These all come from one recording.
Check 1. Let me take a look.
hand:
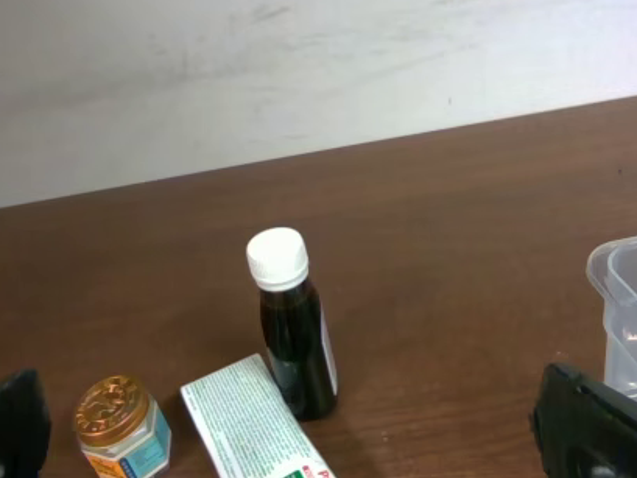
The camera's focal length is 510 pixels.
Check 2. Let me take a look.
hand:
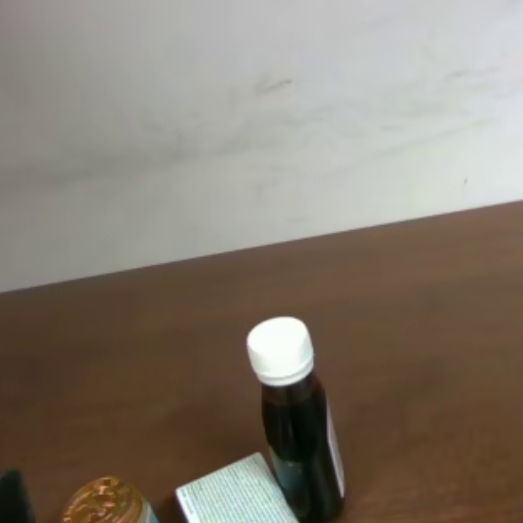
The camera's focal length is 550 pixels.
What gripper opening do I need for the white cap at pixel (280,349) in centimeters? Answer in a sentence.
I'd estimate 2.9cm.

